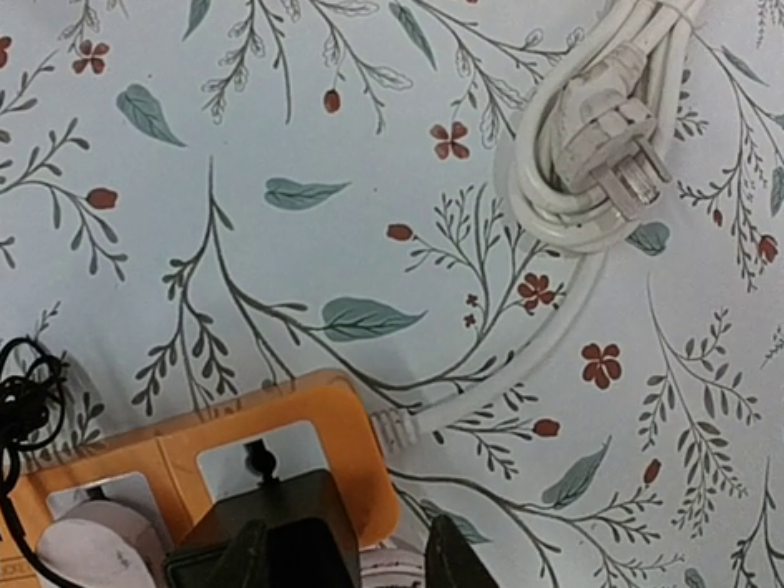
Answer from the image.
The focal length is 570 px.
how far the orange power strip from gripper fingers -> 2.7 in
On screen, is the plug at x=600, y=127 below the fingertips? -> no
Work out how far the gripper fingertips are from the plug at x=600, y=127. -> 4.7 in
